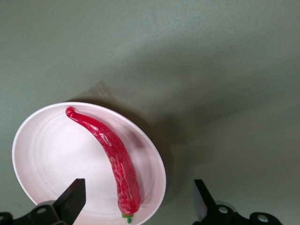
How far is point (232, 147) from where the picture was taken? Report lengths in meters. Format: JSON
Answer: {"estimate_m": 0.218}
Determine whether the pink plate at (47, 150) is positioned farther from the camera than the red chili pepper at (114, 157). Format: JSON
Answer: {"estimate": true}
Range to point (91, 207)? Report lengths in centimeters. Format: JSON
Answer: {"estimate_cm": 27.1}
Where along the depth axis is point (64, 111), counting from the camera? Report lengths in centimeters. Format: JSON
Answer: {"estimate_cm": 21.1}
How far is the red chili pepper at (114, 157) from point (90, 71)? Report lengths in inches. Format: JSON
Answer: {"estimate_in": 4.0}
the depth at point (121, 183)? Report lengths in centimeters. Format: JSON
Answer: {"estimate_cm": 21.9}
